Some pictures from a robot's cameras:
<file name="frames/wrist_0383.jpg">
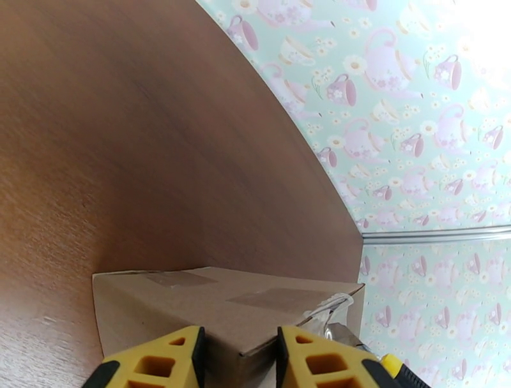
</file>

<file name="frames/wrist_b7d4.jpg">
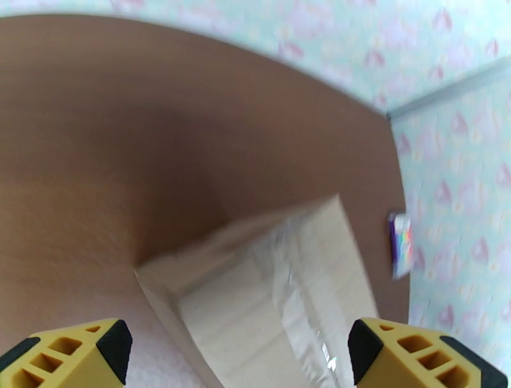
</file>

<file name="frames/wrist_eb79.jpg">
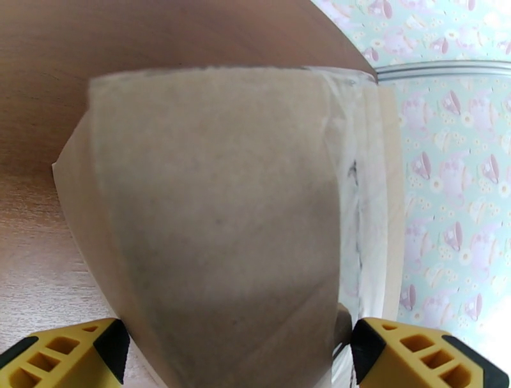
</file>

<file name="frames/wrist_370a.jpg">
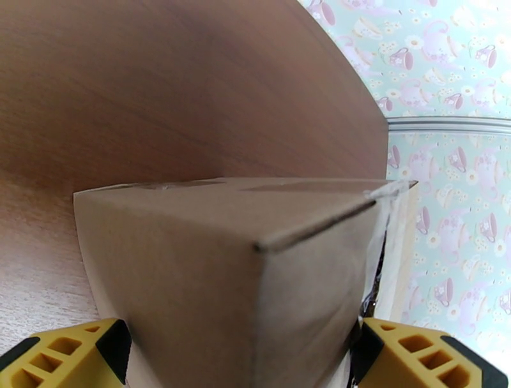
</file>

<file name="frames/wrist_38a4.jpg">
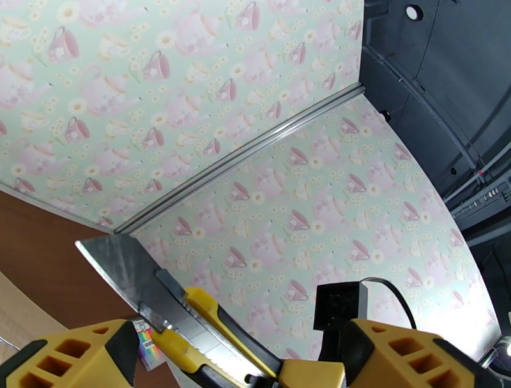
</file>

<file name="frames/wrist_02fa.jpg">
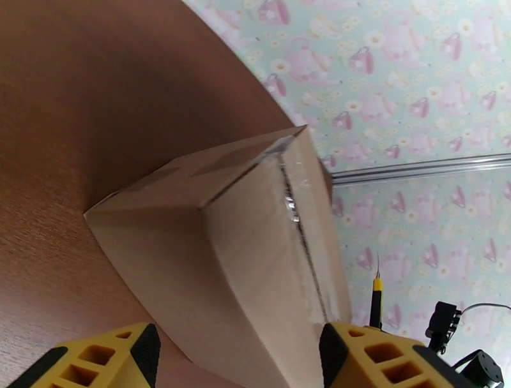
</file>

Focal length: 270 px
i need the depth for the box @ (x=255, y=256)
Its depth is about 138mm.
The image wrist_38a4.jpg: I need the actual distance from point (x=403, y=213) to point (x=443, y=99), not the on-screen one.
It comes to 2639mm.
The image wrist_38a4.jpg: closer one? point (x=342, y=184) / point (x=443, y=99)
The nearer one is point (x=342, y=184).
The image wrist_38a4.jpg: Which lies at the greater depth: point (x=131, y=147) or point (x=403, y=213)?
The more distant is point (x=403, y=213).
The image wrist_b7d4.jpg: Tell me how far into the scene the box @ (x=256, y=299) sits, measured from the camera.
Somewhere near 137mm.
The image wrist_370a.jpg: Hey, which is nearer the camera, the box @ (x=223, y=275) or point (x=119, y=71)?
Looks like the box @ (x=223, y=275).
